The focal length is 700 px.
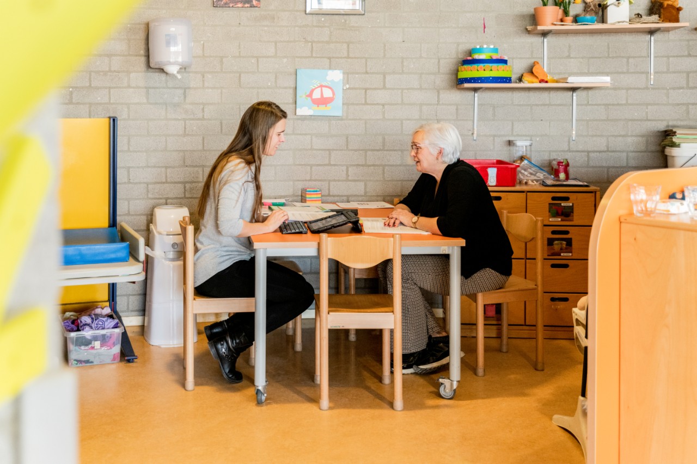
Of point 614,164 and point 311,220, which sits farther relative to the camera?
point 614,164

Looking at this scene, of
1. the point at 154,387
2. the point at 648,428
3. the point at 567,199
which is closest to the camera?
the point at 648,428

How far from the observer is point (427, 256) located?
360cm

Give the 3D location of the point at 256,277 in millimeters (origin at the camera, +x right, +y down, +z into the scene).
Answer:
(-416, 204, 3168)

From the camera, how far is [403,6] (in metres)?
4.63

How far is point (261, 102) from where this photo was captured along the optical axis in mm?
3477

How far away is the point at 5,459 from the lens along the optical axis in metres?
0.27

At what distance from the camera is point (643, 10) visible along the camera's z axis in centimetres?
463

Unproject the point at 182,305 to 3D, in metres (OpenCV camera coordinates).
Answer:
(-1.00, 0.44, 4.20)

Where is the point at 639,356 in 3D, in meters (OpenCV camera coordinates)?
(0.86, 0.37, 2.06)

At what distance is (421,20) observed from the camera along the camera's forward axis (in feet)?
15.3

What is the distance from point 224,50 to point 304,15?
58cm

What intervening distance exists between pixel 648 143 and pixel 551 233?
1085 millimetres

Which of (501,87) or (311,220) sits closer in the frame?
(311,220)

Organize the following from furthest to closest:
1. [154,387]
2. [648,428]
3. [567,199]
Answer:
[567,199] > [154,387] > [648,428]

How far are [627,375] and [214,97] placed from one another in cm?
328

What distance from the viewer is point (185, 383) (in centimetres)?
340

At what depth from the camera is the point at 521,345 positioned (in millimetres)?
4258

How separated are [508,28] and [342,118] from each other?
126cm

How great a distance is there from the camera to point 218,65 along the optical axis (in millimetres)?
4566

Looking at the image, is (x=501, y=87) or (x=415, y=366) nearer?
(x=415, y=366)

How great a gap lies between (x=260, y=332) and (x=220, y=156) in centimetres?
90

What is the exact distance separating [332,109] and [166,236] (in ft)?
4.50
